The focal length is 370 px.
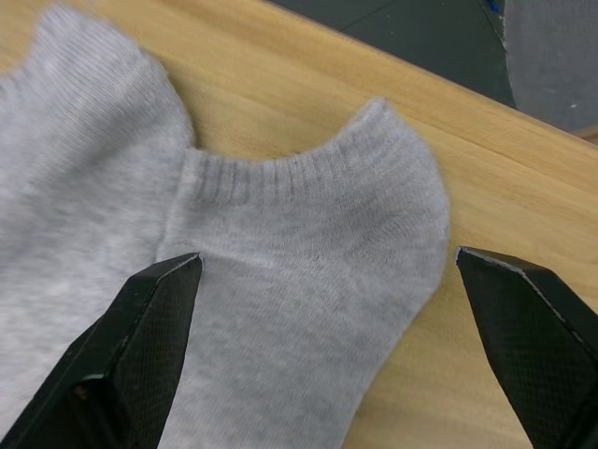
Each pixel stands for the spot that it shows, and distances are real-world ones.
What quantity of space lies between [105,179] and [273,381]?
7.8 cm

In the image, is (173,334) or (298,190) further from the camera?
(298,190)

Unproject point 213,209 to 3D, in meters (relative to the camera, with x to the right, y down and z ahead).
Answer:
(-0.026, -0.003, 0.110)

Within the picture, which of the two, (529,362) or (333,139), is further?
(333,139)

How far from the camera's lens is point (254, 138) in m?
0.121

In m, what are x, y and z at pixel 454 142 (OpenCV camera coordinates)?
(0.055, -0.027, 0.131)

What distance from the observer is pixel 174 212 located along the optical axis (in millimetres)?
108

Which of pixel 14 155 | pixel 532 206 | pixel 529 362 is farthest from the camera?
pixel 532 206

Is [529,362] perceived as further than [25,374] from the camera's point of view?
No

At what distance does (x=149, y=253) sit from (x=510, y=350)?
0.095 meters

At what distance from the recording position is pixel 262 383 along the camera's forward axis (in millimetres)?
112

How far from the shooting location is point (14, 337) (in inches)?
3.94

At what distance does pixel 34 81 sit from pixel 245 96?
59 millimetres

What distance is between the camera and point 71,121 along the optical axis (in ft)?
0.318

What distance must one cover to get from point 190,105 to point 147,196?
3.4 cm

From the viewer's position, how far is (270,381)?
0.112m

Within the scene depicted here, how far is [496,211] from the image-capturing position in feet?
0.442

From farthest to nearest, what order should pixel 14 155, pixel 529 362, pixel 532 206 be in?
pixel 532 206 > pixel 14 155 > pixel 529 362

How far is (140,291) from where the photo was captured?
7.2 cm

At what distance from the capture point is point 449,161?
0.131 m

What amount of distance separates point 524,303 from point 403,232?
0.049 meters

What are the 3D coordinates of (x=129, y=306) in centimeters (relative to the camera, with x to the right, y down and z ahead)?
(-3.2, 1.6, 6.8)

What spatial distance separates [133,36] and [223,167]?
0.175 feet
